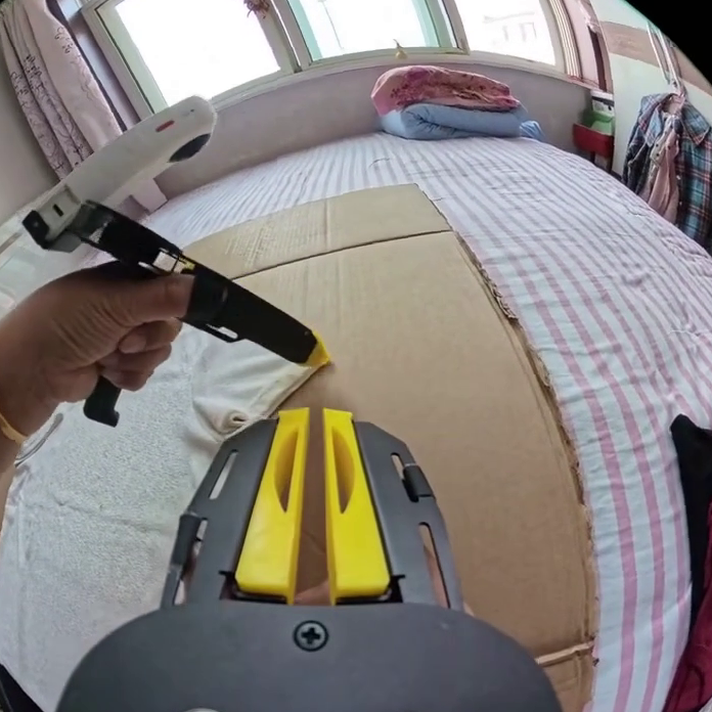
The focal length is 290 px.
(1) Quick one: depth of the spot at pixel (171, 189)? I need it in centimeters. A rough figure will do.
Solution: 192 centimeters
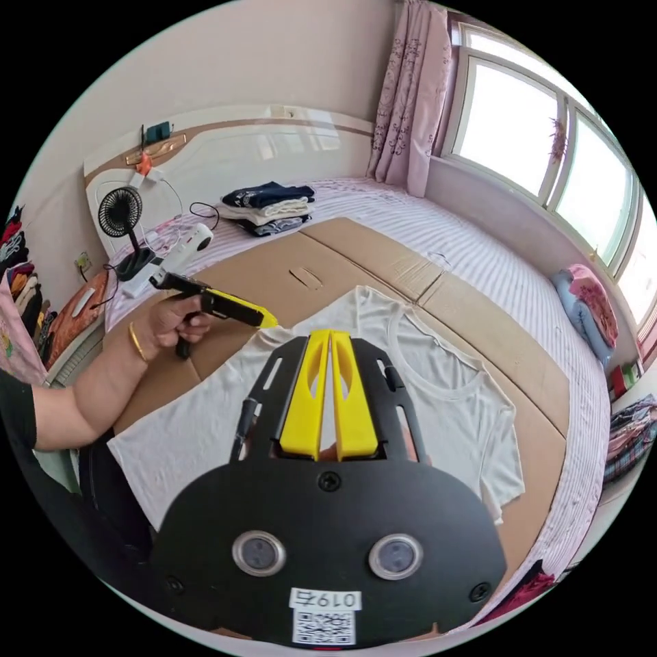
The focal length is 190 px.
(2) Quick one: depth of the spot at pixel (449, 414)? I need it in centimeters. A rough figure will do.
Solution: 39 centimeters
